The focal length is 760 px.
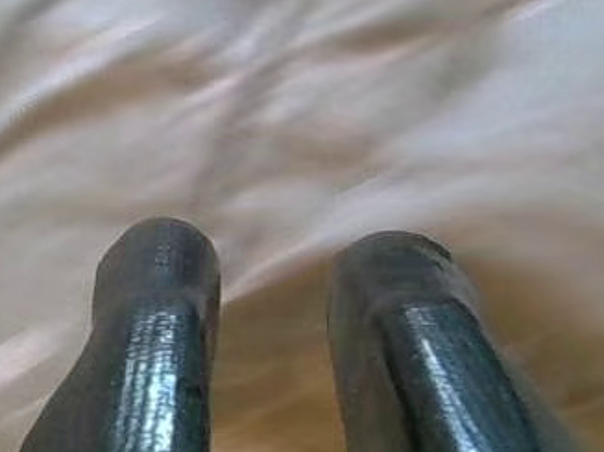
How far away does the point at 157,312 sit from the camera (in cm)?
7.3

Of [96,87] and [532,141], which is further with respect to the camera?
[96,87]

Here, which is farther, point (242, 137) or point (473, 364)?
point (242, 137)

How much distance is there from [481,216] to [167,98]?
19.2cm

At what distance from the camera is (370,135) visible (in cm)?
42.9

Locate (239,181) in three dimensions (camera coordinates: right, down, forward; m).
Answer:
(-0.033, -0.023, 0.383)

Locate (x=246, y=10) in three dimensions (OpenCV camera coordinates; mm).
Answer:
(-35, -134, 460)

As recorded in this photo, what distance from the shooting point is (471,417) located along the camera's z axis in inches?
2.51

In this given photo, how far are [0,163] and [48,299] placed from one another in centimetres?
7.6

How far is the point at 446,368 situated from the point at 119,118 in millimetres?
337

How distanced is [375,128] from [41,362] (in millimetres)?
231

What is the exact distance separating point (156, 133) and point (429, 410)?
1.099 ft

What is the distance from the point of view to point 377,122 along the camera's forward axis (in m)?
0.44

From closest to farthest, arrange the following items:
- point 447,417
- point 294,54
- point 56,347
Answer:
point 447,417, point 56,347, point 294,54

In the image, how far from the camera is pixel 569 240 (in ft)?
0.92

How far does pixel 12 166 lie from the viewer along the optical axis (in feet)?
1.13

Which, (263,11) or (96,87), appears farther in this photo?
(263,11)

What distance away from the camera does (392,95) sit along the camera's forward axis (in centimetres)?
45.9

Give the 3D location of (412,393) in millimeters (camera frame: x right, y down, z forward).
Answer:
(10, 15, 67)

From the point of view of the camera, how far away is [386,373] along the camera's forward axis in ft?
0.23

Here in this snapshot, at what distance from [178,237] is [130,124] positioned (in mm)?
297

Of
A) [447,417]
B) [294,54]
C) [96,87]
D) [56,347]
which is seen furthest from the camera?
[294,54]

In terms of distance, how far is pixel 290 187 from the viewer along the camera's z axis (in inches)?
15.43
